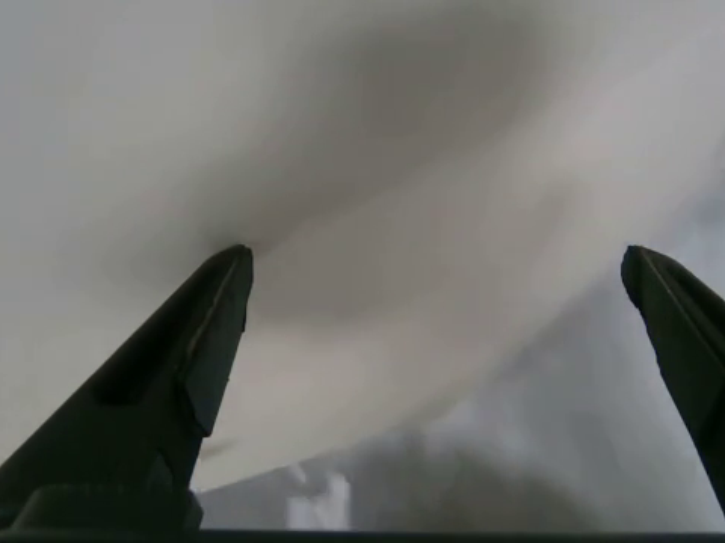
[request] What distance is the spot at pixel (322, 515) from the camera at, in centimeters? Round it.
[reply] Approximately 79 centimeters.
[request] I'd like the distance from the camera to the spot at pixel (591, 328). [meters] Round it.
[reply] Approximately 0.64 meters.
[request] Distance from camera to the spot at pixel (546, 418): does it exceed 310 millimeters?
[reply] Yes.
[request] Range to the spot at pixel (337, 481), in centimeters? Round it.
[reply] Approximately 77 centimeters.
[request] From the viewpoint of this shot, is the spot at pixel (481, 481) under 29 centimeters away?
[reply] No.
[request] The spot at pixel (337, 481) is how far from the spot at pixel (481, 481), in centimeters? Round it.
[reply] Approximately 23 centimeters.
